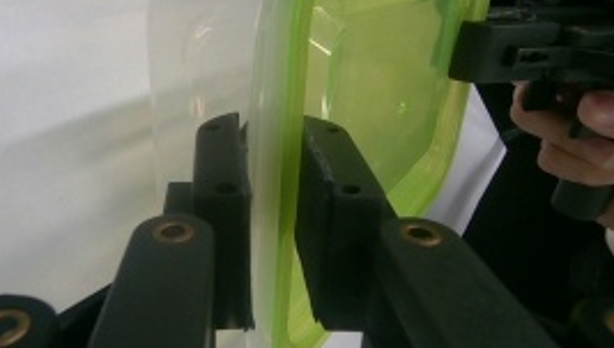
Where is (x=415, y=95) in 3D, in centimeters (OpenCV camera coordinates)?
(4.4, -3.2, 21.5)

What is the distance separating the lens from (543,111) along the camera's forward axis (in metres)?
0.258

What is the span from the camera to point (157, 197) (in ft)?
0.549

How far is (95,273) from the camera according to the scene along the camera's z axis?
0.460 feet

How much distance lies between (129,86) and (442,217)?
0.857 feet

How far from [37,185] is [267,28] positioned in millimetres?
86

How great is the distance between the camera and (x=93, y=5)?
0.170 m

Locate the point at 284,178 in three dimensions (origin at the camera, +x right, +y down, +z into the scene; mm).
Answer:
(-5, 1, 101)

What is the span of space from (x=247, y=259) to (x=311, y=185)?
2.0cm

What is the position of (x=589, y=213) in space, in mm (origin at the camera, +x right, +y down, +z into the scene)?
(142, 20, 277)

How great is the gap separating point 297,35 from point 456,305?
55 mm

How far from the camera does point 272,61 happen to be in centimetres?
9.4

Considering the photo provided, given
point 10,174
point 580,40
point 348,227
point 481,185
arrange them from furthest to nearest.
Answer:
point 481,185 → point 580,40 → point 10,174 → point 348,227

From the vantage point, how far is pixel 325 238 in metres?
0.087

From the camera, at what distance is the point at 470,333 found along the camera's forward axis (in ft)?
0.197

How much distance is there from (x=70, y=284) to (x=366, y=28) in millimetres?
127

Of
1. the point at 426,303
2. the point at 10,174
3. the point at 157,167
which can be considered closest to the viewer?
the point at 426,303

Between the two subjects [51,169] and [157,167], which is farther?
[157,167]

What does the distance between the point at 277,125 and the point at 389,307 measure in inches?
1.59

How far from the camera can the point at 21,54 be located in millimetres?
141

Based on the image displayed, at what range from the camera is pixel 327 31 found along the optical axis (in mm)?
166

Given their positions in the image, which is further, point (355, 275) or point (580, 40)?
point (580, 40)
